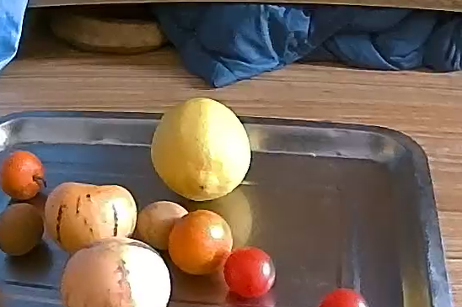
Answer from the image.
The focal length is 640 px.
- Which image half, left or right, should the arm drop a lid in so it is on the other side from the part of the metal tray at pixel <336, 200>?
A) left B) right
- A)
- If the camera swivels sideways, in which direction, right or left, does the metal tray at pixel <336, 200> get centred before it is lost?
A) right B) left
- A)
